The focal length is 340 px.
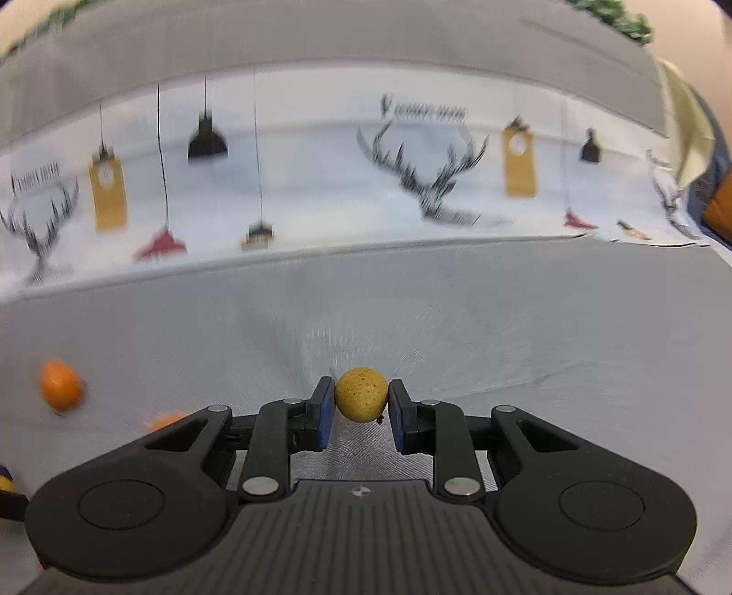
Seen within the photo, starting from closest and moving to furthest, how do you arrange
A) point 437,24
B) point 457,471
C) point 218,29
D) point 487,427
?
point 457,471 → point 487,427 → point 218,29 → point 437,24

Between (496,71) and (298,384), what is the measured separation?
51.0cm

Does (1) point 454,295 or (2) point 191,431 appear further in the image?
(1) point 454,295

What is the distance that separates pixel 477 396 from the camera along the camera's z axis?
20.0 centimetres

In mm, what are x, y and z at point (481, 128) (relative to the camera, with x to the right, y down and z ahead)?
(173, -260, 431)

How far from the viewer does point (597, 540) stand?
0.035 m

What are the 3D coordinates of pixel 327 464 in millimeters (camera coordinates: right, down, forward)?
(-18, 82, 163)

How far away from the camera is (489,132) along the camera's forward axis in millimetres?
433

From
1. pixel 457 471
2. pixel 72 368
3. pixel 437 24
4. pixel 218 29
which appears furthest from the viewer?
pixel 437 24

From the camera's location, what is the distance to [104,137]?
337mm

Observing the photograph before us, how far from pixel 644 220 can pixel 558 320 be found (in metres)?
0.501

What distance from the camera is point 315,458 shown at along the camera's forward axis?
0.547ft

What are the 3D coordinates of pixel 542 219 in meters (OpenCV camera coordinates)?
(0.269, -0.132, 0.451)

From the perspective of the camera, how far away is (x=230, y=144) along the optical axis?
15.15 inches

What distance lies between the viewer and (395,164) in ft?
1.425

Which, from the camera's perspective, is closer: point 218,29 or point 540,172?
point 218,29

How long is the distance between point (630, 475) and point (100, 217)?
575 mm

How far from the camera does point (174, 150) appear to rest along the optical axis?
14.63 inches

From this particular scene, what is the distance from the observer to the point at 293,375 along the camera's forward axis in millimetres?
217

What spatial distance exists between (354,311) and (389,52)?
1.211 ft

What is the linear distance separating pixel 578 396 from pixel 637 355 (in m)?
0.093

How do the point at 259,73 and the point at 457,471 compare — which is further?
the point at 259,73

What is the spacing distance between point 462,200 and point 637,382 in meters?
0.341
